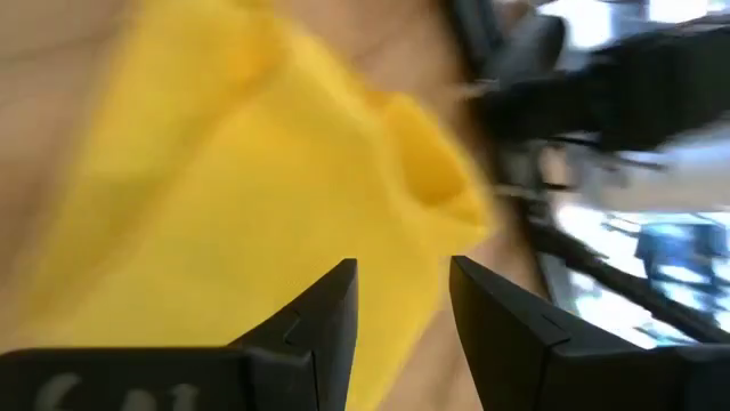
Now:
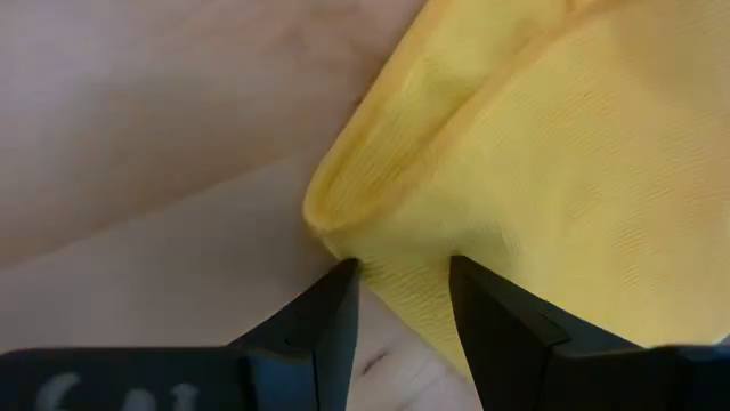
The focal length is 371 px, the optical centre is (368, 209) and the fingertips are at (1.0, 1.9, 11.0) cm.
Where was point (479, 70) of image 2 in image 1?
[143, 167]
